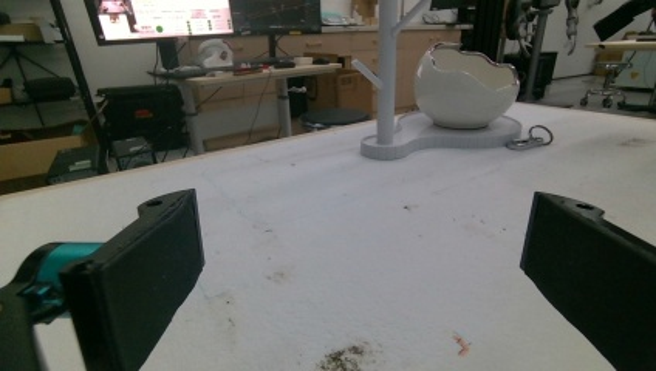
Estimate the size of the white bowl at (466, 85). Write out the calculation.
Physical size ≈ 12.0 cm
Opposite edges: (417, 72), (506, 108)
Size in pixels = √((506 - 417)² + (108 - 72)²) = 96 px
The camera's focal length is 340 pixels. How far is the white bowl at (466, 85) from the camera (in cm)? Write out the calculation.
Distance = focal length · physical size / size in pixels = 340 · 12.0 / 96 = 42.5 cm
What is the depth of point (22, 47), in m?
2.34
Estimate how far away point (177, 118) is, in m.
2.41
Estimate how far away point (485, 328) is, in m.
0.16
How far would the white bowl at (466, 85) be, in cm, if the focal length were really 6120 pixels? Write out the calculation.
Distance = focal length · physical size / size in pixels = 6120 · 12.0 / 96 = 765.0 cm
